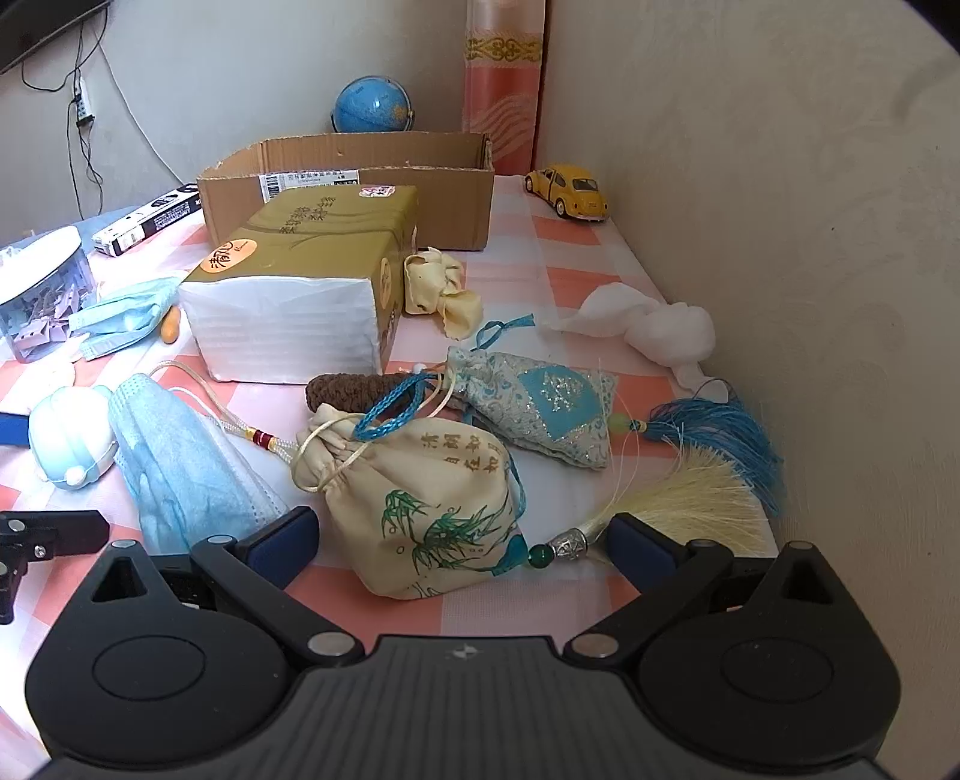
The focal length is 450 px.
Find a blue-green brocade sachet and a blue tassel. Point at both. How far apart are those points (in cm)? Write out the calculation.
Blue-green brocade sachet: at (545, 407), depth: about 17.2 cm
Blue tassel: at (705, 423), depth: about 19.2 cm
Offset in the image plane: about 8.4 cm
Depth offset = 19.2 - 17.2 = 2.0 cm
Straight-line distance = sqrt(offset in the image plane^2 + depth offset^2) = sqrt(8.4^2 + 2.0^2) = 8.6 cm
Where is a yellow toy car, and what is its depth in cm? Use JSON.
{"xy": [568, 188], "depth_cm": 37.2}
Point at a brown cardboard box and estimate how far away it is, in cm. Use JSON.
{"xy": [461, 215], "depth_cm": 29.1}
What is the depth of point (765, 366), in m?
0.18
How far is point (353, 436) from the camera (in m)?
0.14
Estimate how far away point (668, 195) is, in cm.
27.8
